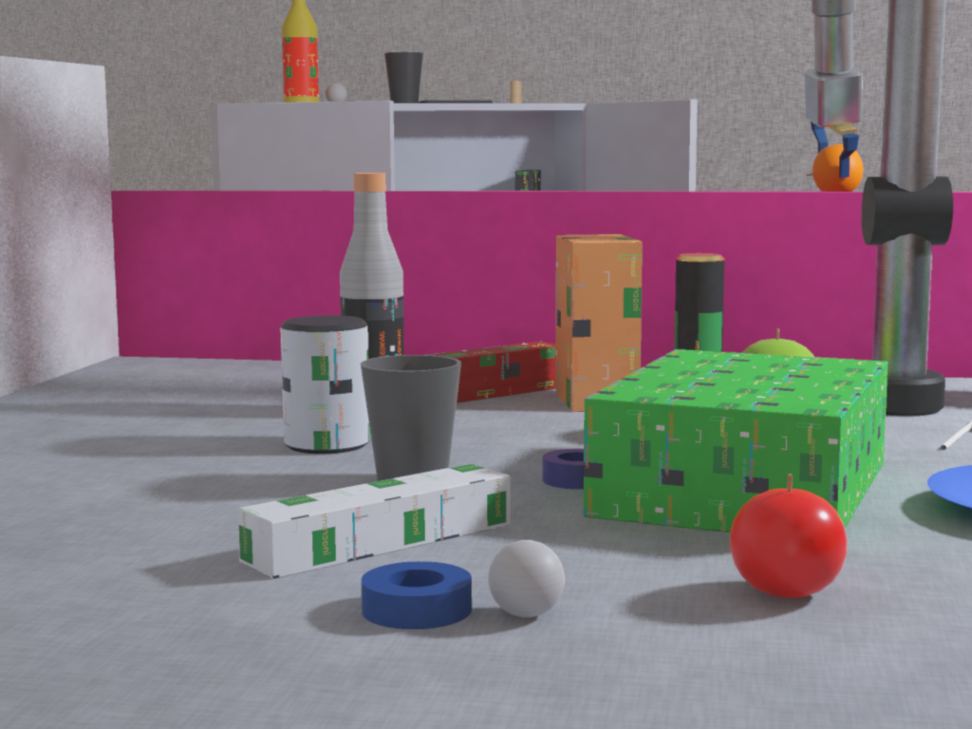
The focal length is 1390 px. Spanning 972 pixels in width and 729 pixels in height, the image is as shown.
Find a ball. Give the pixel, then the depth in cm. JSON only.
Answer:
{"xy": [526, 578], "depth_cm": 75.7}

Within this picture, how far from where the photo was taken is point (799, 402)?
0.945 metres

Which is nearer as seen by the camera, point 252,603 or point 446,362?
point 252,603

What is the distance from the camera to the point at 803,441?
91.0cm

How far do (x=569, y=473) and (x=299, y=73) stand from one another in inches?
70.56

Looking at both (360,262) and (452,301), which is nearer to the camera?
(360,262)

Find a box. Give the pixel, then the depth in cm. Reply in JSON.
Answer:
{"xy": [371, 519], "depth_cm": 88.7}

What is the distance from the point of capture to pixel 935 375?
1337 millimetres

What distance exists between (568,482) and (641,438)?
119 mm

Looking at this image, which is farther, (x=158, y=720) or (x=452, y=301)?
(x=452, y=301)

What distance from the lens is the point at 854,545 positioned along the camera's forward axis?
0.910 meters

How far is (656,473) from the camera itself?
37.54 inches

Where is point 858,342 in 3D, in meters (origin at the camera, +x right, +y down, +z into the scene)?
(0.426, -0.026, 1.588)

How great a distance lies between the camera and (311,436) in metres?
1.172

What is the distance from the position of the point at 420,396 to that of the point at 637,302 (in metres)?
0.370

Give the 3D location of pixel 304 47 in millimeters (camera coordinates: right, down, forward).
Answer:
(-349, -608, 2669)

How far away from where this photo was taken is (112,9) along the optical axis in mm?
5171

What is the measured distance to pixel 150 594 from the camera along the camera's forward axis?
32.32 inches

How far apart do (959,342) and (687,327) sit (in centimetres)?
31.8
